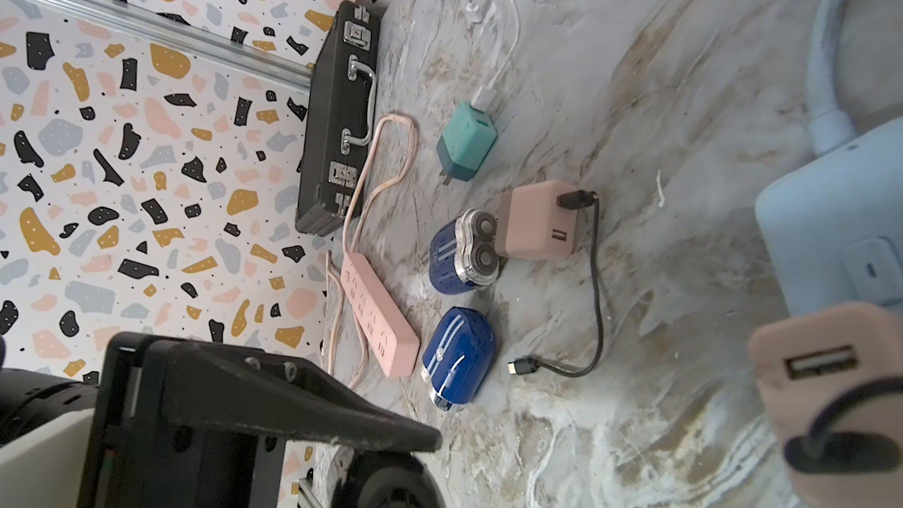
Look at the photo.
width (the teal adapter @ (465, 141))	0.04 m.
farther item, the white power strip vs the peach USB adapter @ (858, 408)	The white power strip.
